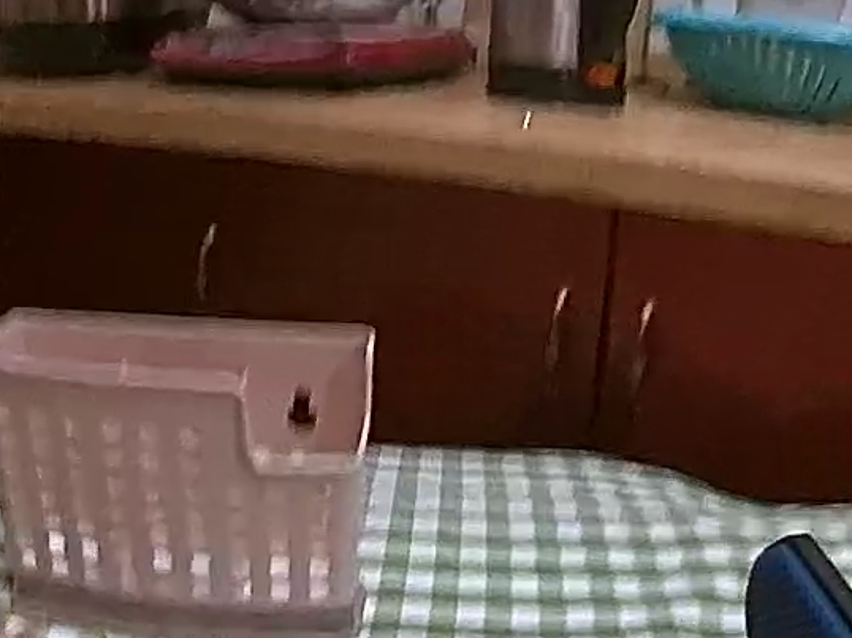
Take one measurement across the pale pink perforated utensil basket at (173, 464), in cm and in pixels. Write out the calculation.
Real size ≈ 15.8 cm
Opposite edges: (160, 633), (173, 318)
Size in pixels = √((173 − 160)² + (633 − 318)²) = 315 px
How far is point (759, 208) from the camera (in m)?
0.67
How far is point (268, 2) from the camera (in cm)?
107.2
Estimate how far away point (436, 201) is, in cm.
82.3
